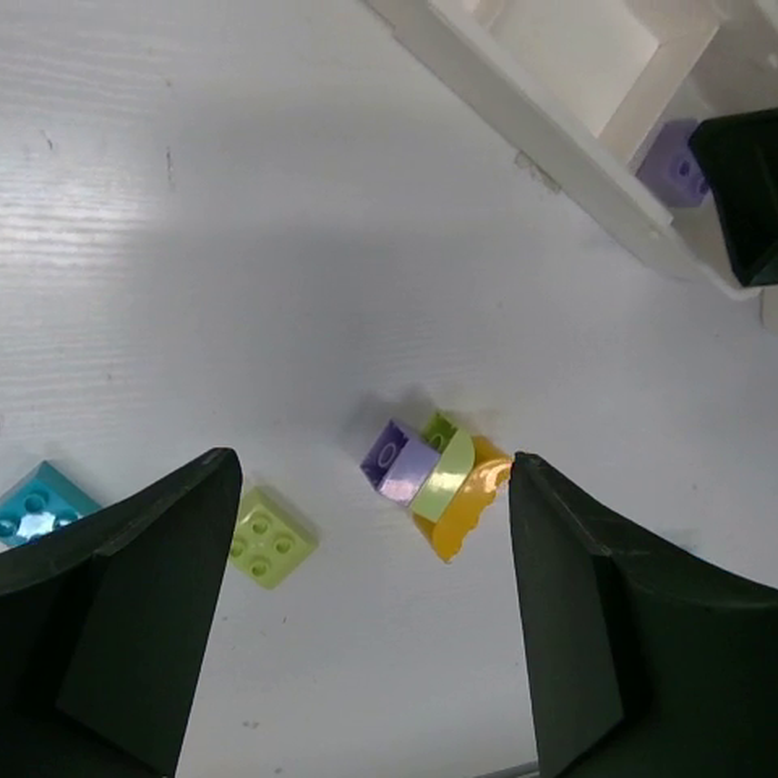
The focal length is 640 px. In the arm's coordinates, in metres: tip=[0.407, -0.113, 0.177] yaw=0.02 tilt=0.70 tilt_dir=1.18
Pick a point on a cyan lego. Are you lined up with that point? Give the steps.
Cyan lego: pixel (44, 501)
Spot straight below the gripper: (268, 348)
Offset right in the picture ≈ -0.098 m
Offset up in the picture ≈ -0.057 m
Picture right, in the arm's axes = (cos(yaw), sin(yaw)) = (cos(0.02), sin(0.02)) = (1.000, 0.020)
Picture up, in the arm's axes = (-sin(yaw), cos(yaw)) = (-0.020, 1.000)
Move = offset right × picture right + offset up × picture up = -0.098 × (1.000, 0.020) + (-0.057) × (-0.020, 1.000) = (-0.097, -0.059) m
New position = tip + move = (0.407, -0.113) + (-0.097, -0.059) = (0.310, -0.172) m
Distance to move = √((-0.097)² + (-0.059)²) = 0.114 m
Lined up (within 0.02 m)? 0.114 ≥ 0.02, so no
